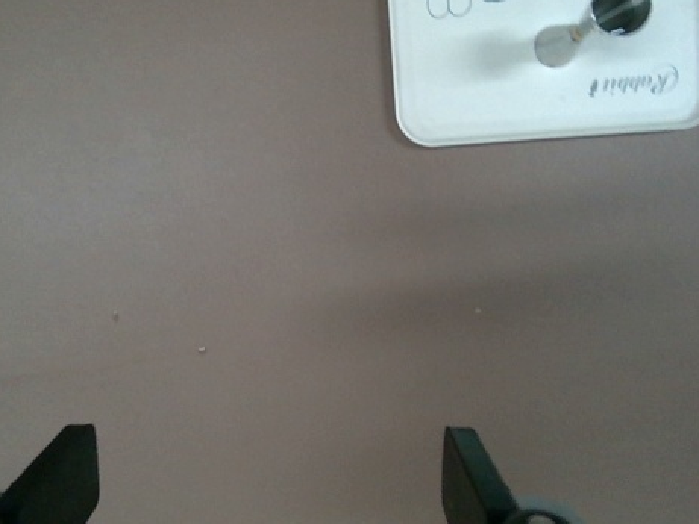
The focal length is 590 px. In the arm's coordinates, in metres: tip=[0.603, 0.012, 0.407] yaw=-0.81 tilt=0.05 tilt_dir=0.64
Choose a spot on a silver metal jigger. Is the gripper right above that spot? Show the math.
Silver metal jigger: pixel (620, 8)
Where the gripper would land: (294, 290)
Offset right in the picture ≈ 0.256 m
Offset up in the picture ≈ 0.224 m
Picture right, in the arm's axes = (cos(yaw), sin(yaw)) = (cos(-0.81), sin(-0.81)) = (0.689, -0.724)
Picture up, in the arm's axes = (-sin(yaw), cos(yaw)) = (0.724, 0.689)
Move = offset right · picture right + offset up · picture up = 0.256 · (0.689, -0.724) + 0.224 · (0.724, 0.689) = (0.339, -0.031) m
New position = tip + move = (0.603, 0.012) + (0.339, -0.031) = (0.942, -0.019) m
Distance to move = √(0.339² + (-0.031)²) = 0.340 m
Lined up (within 0.02 m)? 0.340 ≥ 0.02, so no
